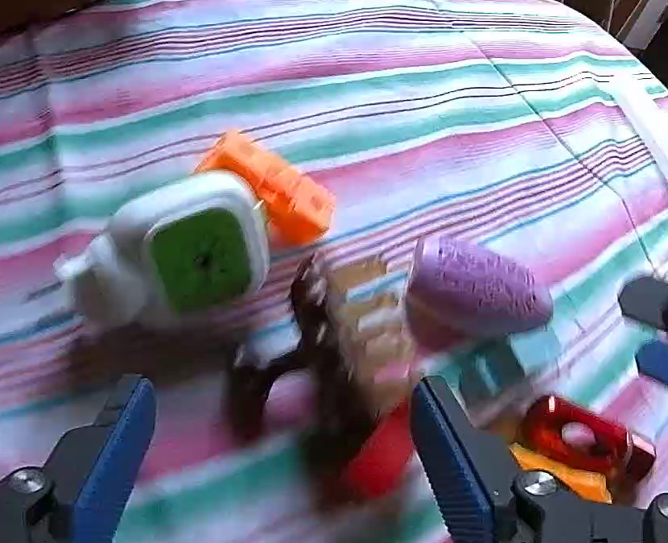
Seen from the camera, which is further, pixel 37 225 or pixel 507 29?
pixel 507 29

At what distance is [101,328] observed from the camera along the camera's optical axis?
18.1cm

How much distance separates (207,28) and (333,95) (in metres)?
0.100

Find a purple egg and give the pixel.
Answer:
(478, 288)

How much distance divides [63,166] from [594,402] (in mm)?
293

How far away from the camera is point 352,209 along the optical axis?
0.250m

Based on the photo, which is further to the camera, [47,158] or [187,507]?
[47,158]

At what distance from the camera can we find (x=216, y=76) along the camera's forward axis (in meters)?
0.275

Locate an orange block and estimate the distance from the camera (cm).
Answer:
[277,188], 20.7 cm

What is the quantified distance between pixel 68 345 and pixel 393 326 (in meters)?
0.124

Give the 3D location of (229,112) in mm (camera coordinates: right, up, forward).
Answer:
(-57, 88, 261)

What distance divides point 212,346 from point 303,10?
0.272 meters

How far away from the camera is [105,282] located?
0.511ft

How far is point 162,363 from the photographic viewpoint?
18.2cm

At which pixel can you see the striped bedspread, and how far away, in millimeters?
[365,75], 313 millimeters

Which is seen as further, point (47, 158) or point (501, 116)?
point (501, 116)

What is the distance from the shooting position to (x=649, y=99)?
0.374 m

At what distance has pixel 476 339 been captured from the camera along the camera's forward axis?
0.227m

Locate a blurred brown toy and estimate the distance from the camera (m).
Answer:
(341,357), 0.152 m

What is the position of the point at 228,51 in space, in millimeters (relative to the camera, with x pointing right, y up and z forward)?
(-65, 141, 290)

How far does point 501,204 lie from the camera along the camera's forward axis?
0.925 feet
